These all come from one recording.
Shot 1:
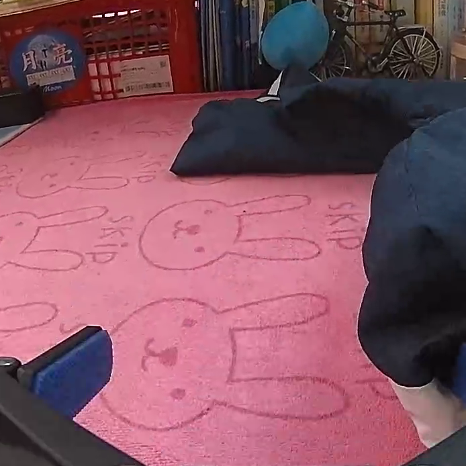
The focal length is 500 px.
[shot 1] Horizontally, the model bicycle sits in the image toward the right.
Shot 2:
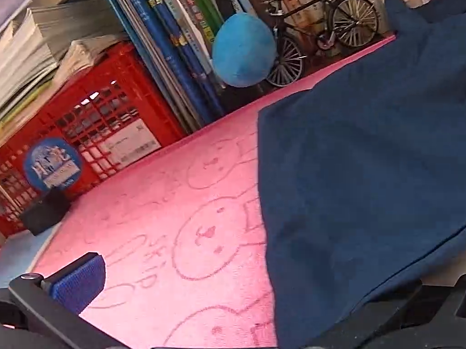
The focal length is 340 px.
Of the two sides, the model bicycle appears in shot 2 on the right.
